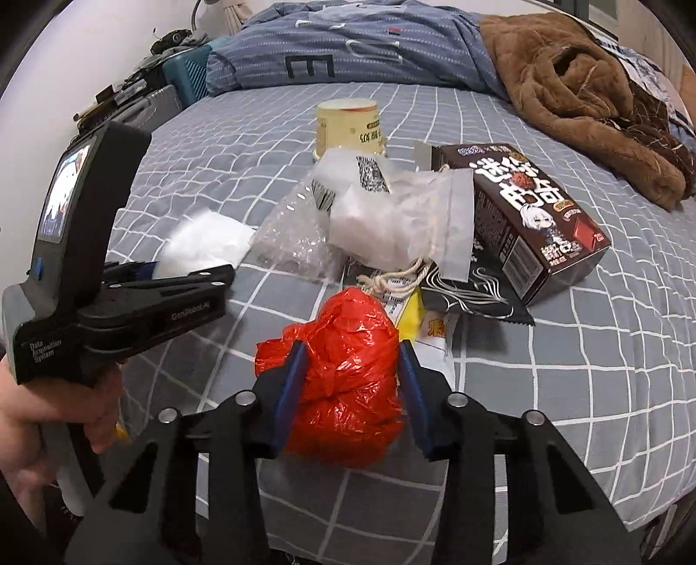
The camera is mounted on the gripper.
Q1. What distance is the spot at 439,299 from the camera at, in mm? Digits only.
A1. 135

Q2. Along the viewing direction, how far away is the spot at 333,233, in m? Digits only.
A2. 0.160

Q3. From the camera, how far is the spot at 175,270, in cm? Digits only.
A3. 18.3

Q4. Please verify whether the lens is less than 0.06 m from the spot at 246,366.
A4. No

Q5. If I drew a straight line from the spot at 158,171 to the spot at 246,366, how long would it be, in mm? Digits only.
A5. 427

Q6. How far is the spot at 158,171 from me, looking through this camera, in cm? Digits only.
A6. 35.0

